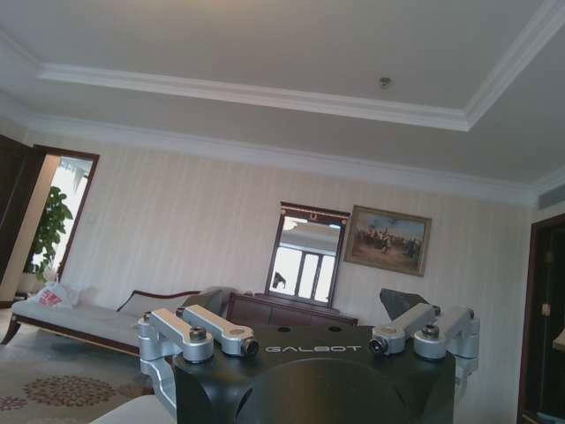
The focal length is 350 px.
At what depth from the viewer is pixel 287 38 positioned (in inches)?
91.19

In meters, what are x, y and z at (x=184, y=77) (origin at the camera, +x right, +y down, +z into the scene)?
(-0.874, -1.215, 3.048)

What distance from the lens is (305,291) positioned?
3.576m

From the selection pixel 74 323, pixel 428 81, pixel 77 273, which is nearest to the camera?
pixel 428 81

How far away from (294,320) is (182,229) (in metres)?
1.671

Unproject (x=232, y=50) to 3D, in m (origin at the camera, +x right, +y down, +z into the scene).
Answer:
(-0.375, -1.214, 2.554)

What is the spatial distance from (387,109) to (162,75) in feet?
6.504

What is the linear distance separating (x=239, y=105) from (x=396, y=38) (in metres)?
1.463

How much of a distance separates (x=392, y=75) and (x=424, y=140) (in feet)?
2.693

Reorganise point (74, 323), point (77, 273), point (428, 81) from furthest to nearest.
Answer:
1. point (77, 273)
2. point (74, 323)
3. point (428, 81)

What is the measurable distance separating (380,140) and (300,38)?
131.5cm

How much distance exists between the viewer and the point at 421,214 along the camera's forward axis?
11.903 ft

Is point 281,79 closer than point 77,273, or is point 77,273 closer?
point 281,79

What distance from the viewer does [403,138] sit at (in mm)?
3100

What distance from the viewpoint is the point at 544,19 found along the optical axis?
1.744 meters

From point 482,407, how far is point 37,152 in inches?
221.46

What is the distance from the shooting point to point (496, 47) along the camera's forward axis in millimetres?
2037

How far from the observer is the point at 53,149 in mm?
4281

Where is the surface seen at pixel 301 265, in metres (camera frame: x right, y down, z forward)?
(0.187, 0.519, 3.635)

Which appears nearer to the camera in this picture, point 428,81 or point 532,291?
point 428,81

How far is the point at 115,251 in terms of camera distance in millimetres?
3929

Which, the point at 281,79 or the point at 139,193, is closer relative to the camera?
the point at 281,79

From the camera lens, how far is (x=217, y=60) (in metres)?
2.702
